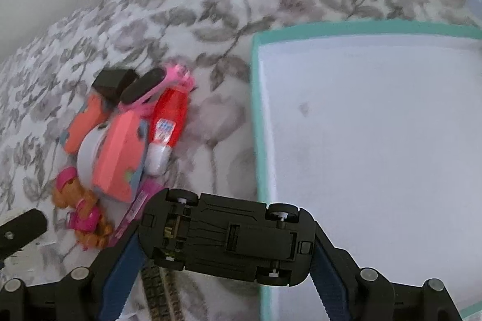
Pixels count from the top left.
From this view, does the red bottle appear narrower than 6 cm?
yep
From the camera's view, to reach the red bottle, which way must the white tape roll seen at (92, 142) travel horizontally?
right
